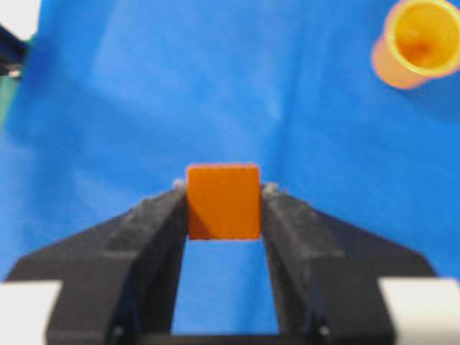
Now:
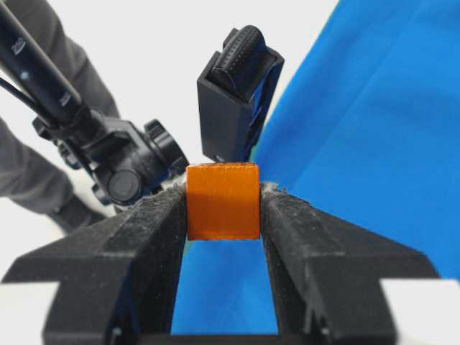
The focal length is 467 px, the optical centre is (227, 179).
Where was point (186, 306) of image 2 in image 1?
[19, 211]
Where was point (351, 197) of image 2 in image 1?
[163, 48]
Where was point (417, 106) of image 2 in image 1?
out of view
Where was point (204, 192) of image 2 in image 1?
moved
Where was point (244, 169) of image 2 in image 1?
moved
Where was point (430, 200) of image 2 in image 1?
[244, 27]
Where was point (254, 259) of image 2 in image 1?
[76, 143]
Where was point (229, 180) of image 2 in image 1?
moved
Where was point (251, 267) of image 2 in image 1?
[76, 152]
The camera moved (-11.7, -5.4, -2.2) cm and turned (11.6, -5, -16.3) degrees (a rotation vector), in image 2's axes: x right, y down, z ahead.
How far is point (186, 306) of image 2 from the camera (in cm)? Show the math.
Match in image 1: (19, 211)
Lens distortion: small
With the camera's turn undone = (19, 211) rotated by (-11.6, 5, 16.3) degrees = (48, 250)
Shift in x = 48 - 186 = -138 px
Pixels from centre = 48 - 227 = -179 px
Depth = (focal length · move right - pixels from centre · move ahead) / shift = (467 · (-11.7) - (-179) · (-2.2)) / (-138) = (-5463.9 - 393.8) / (-138) = -5857.7 / (-138) = 42.4 cm
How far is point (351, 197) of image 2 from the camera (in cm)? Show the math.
Match in image 1: (163, 48)
Lens distortion: small
With the camera's turn undone = (163, 48) rotated by (-11.6, 5, 16.3) degrees = (230, 139)
Shift in x = 230 - 351 = -121 px
Pixels from centre = 230 - 227 = 3 px
Depth = (focal length · move right - pixels from centre · move ahead) / shift = (467 · (-11.7) - 3 · (-2.2)) / (-121) = (-5463.9 - (-6.6)) / (-121) = -5457.3 / (-121) = 45.1 cm
